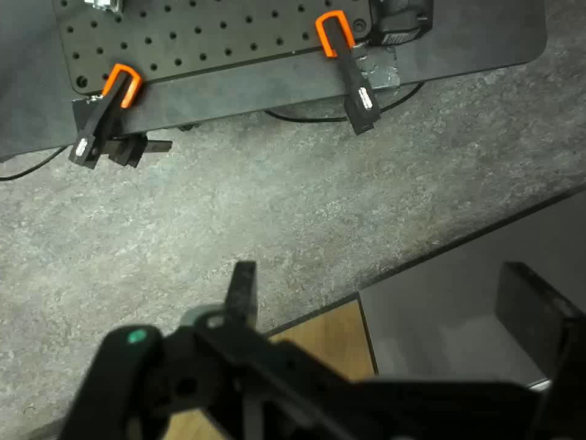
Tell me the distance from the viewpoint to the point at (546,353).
13.0 centimeters.
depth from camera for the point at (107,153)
50.2 centimeters.
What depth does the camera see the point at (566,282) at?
71.6 centimeters.
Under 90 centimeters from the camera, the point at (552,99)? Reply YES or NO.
NO.
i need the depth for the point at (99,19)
45.1 centimeters.
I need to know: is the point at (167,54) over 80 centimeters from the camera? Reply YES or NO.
NO.
